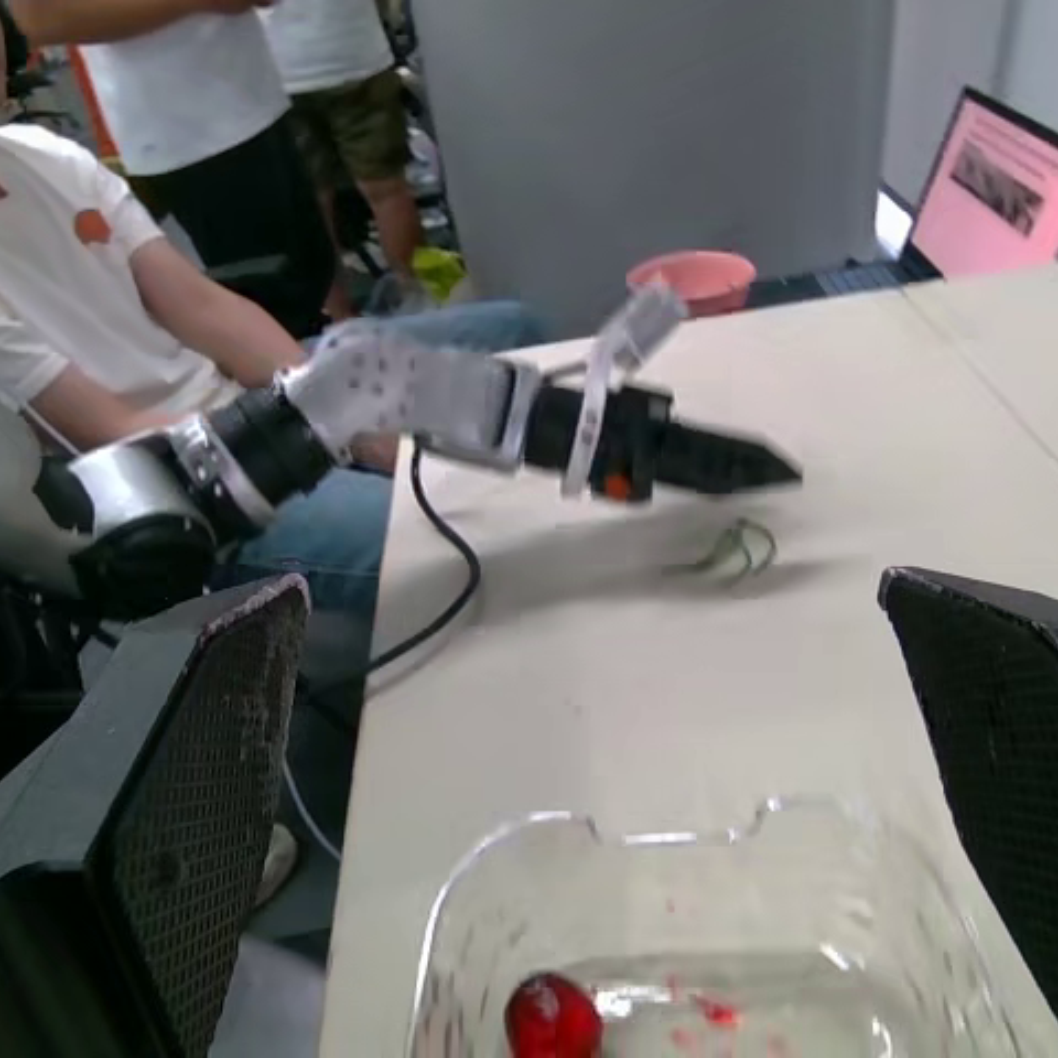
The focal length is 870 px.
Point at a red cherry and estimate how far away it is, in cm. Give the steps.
Position in the image: (552, 1015)
Edge pixels: (505, 1016), (598, 1016)
Size in the image = 598 - 505 = 93 px
Physical size ~ 3.0 cm
Distance = focal length * physical size / size in the image = 870 * 3.0 / 93 = 28.1 cm
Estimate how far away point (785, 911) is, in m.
0.306
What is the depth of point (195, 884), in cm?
6.8
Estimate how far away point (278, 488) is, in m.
0.435
